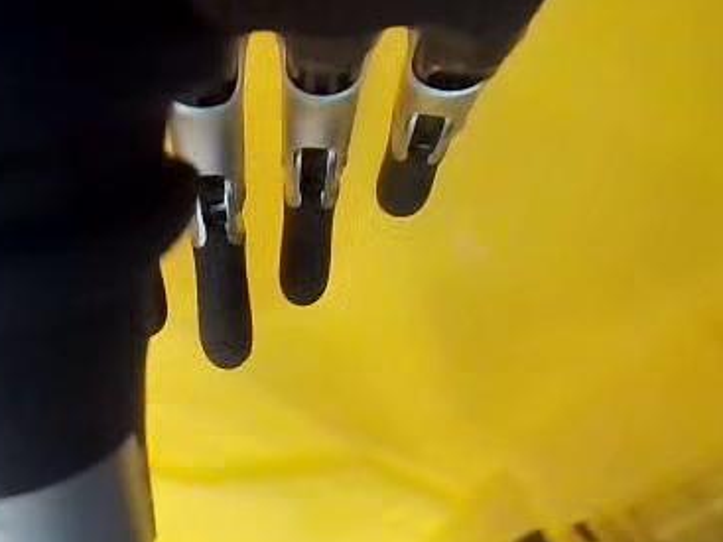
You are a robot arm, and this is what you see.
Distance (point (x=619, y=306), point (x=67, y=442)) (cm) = 23.6
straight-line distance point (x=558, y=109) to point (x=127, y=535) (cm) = 18.1
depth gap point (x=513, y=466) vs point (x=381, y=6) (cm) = 19.5
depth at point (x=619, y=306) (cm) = 25.5
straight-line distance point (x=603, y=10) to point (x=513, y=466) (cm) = 17.5
